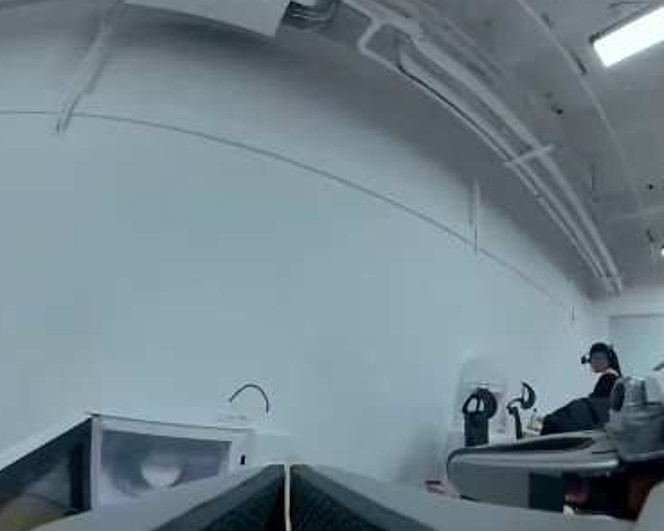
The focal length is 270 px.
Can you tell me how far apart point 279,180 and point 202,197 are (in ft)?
1.23

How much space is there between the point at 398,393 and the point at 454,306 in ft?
2.34

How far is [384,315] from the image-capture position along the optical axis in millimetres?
1414

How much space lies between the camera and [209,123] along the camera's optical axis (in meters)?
1.18

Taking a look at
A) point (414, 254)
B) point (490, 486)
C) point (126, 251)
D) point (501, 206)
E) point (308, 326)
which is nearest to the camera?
point (490, 486)

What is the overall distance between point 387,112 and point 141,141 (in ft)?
5.03

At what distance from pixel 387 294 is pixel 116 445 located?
1.34m

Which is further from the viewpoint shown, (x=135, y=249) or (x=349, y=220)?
(x=349, y=220)

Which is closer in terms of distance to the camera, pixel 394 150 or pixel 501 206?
pixel 394 150

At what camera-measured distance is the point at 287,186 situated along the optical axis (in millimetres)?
1298

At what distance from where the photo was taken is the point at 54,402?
57.3cm

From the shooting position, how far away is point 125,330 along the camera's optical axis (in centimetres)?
78.7

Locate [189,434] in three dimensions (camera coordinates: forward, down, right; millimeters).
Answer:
(396, 313, -263)

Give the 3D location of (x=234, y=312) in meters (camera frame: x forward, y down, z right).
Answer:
(1.022, 0.179, -0.385)

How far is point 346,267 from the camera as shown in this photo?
1.35m

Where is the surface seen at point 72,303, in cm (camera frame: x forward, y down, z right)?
(70.8, 8.6, -92.4)

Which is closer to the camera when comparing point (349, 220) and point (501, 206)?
point (349, 220)

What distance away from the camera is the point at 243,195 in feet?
3.85

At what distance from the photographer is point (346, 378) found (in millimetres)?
1212

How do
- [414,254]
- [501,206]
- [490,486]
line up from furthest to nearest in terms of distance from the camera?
[501,206]
[414,254]
[490,486]

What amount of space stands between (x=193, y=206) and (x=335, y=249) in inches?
26.62

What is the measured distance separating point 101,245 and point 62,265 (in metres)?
0.17

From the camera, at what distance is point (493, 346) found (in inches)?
76.22
